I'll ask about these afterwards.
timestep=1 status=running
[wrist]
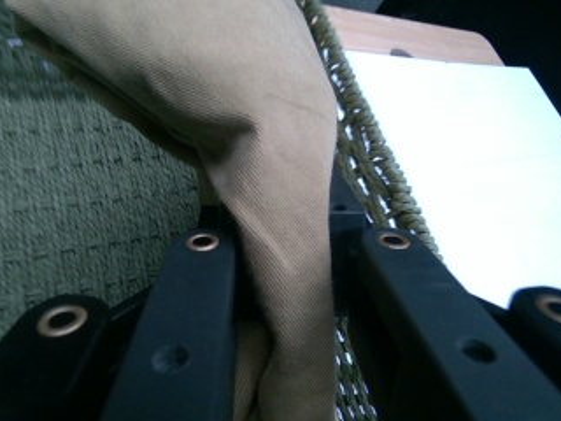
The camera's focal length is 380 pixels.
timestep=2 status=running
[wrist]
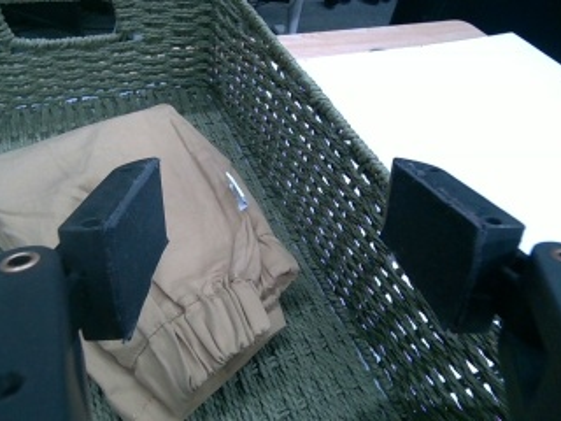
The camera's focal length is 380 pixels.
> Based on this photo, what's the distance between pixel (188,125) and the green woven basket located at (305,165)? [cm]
12.3 cm
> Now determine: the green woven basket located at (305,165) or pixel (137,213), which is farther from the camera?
the green woven basket located at (305,165)
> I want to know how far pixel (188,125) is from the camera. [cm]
32.0 cm
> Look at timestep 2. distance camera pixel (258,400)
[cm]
21.9 cm
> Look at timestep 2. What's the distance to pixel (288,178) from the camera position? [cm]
28.3 cm
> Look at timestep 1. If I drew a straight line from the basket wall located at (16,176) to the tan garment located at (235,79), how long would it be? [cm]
17.2 cm
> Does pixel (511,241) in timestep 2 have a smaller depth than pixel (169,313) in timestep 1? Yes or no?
no
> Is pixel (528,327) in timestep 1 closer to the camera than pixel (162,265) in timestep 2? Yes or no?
yes
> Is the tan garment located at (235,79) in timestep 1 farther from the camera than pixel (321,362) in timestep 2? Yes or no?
no
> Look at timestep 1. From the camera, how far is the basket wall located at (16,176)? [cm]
19.6 cm
